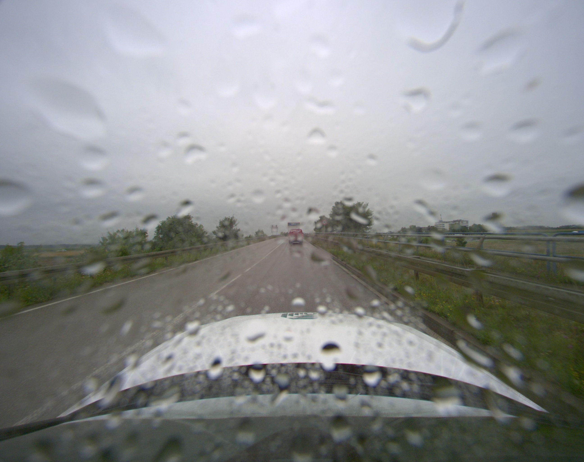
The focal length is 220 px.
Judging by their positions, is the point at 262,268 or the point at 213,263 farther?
the point at 213,263

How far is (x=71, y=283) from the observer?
6.69 m

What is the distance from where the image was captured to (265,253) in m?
15.7

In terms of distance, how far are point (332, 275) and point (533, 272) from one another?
5.53 metres

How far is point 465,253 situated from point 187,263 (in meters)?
13.0

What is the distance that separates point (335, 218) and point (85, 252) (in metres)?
34.5

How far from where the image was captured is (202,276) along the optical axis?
25.9 feet

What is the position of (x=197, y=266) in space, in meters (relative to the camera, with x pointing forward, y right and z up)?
(10.47, -4.72, -1.71)

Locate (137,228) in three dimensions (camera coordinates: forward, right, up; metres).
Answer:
(16.86, -12.23, 0.12)

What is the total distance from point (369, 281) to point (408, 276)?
1.04 m

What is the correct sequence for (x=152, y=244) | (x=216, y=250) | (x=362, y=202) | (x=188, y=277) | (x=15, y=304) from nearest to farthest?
(x=15, y=304), (x=188, y=277), (x=216, y=250), (x=152, y=244), (x=362, y=202)

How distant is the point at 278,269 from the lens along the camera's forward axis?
8.91 m

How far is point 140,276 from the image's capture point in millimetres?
8202

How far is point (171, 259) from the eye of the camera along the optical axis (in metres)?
11.5

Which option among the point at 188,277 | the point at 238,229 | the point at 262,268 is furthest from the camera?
the point at 238,229

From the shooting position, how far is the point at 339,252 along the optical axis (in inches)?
486

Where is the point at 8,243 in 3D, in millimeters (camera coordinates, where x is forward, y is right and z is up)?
(10143, -13341, -629)

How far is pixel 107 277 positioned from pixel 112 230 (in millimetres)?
12405

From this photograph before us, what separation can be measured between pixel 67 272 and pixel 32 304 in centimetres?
145

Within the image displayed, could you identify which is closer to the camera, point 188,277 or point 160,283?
point 160,283

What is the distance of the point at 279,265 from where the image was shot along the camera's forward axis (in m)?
9.92

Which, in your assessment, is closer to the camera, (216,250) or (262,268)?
(262,268)

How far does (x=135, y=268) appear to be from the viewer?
9.07m
